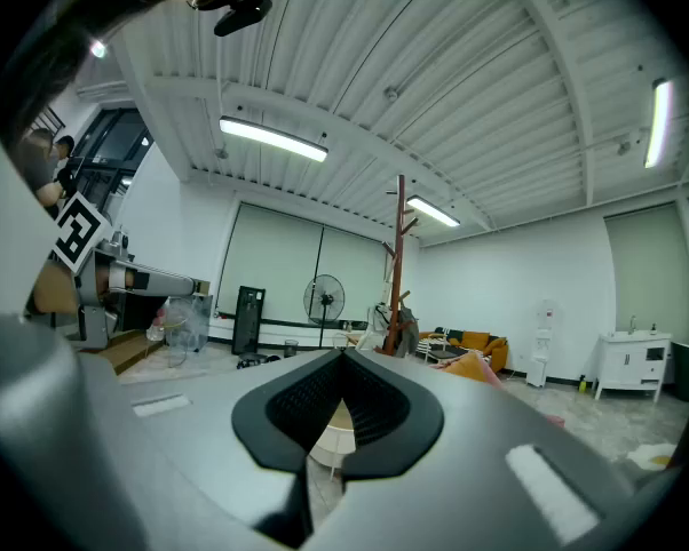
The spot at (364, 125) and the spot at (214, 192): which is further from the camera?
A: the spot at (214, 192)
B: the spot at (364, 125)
A
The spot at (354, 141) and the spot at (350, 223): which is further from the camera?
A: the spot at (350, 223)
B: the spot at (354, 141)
A
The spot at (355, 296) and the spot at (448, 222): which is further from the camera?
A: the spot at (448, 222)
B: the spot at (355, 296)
B
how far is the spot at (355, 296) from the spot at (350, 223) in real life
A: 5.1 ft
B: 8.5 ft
A
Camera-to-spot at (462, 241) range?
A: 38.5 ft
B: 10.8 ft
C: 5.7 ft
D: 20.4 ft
B
